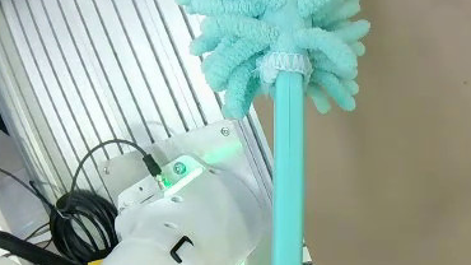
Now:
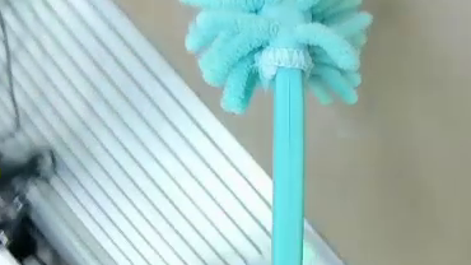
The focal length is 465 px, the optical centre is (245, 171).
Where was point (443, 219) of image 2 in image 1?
[370, 121]
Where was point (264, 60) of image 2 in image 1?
moved
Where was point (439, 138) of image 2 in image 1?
[395, 34]
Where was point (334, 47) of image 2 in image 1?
moved
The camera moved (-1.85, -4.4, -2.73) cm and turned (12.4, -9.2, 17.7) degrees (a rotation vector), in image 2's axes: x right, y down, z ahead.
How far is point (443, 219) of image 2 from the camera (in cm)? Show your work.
Same point in image 1: (370, 121)
Lens distortion: too large to triangulate
Depth by eye ≈ 38.2 cm
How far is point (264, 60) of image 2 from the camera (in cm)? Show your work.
Same point in image 1: it moved, so can't triangulate
Depth by eye ≈ 13.7 cm
